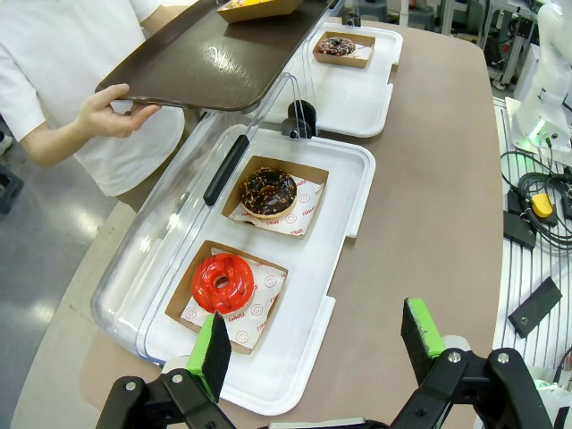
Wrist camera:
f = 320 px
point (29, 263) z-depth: 157.2 cm
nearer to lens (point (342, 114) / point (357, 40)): point (342, 114)
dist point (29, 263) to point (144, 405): 216.1 cm
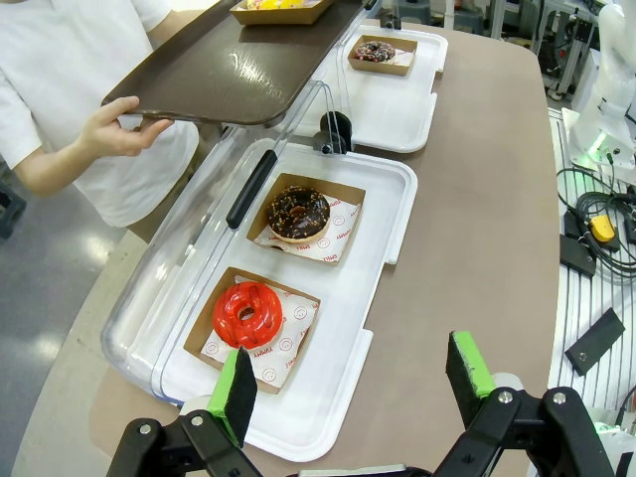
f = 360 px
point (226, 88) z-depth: 38.8 cm
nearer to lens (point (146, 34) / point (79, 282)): point (146, 34)
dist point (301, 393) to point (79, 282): 165.3 cm
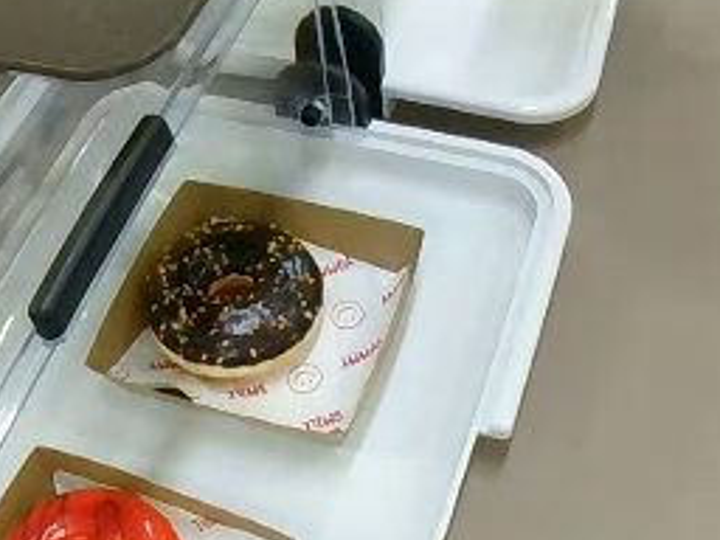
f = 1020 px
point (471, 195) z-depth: 58.0 cm
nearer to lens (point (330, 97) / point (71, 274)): point (71, 274)
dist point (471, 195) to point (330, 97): 9.7 cm
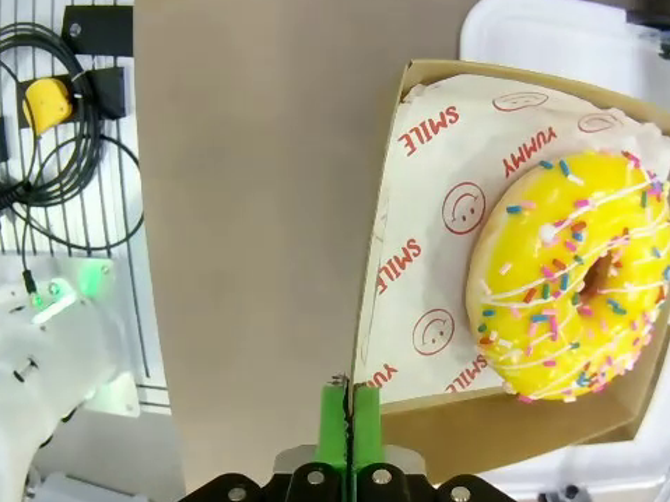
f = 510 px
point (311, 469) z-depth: 10.2 cm
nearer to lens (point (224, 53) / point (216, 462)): point (224, 53)
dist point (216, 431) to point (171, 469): 136.6 cm
